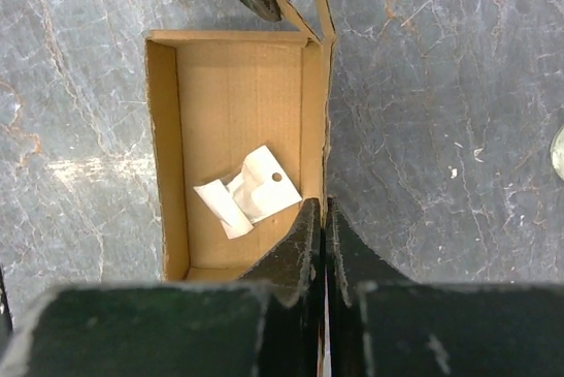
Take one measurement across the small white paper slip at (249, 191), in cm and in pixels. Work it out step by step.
True size ≈ 6.0 cm
Edge pixels: (214, 214), (284, 171)
Size in pixels = √((284 − 214)² + (214 − 171)²) = 82 px
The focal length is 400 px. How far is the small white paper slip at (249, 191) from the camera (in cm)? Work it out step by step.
Distance from the camera = focal length × true size / size in pixels = 400 × 6.0 / 82 = 29.3 cm
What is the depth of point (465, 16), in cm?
30.0
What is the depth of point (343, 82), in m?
0.300
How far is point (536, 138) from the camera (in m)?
0.327
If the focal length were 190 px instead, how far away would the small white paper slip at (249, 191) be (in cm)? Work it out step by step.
Distance from the camera = focal length × true size / size in pixels = 190 × 6.0 / 82 = 13.9 cm
